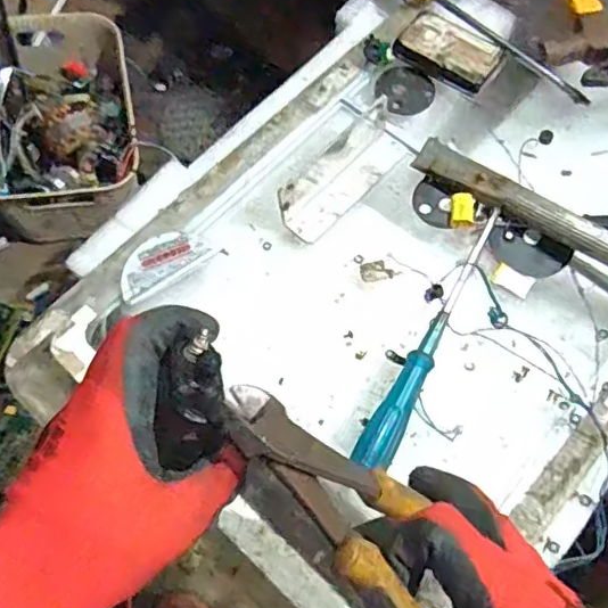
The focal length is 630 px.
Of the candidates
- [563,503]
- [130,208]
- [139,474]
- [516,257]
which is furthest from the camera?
[130,208]

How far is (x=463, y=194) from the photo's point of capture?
21.07 inches

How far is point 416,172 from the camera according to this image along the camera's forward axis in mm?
561

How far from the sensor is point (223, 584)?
44.2 cm

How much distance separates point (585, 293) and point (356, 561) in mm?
345

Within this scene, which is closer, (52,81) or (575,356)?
(575,356)

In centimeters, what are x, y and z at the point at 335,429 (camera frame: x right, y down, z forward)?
(2.4, 9.5, 48.0)

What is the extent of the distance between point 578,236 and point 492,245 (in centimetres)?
6.8

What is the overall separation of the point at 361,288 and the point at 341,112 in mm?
190

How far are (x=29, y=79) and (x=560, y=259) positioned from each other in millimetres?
733

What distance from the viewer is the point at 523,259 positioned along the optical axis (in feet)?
1.70

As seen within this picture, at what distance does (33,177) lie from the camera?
2.606 ft

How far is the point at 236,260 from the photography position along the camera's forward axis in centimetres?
54.0

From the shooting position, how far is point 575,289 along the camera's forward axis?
509 millimetres

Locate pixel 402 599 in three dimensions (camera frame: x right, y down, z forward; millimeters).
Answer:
(40, 120, 258)

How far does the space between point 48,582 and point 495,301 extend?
0.37m

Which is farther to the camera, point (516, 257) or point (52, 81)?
point (52, 81)

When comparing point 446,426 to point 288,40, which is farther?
point 288,40

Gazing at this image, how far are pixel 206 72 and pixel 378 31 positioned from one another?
46.3cm

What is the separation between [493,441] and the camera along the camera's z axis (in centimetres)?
47.3

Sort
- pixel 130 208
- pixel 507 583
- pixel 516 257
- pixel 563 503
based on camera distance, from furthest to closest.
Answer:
pixel 130 208 > pixel 516 257 > pixel 563 503 > pixel 507 583

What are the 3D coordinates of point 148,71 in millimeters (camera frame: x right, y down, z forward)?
(-246, -371, 1020)

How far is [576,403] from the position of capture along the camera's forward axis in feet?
1.55
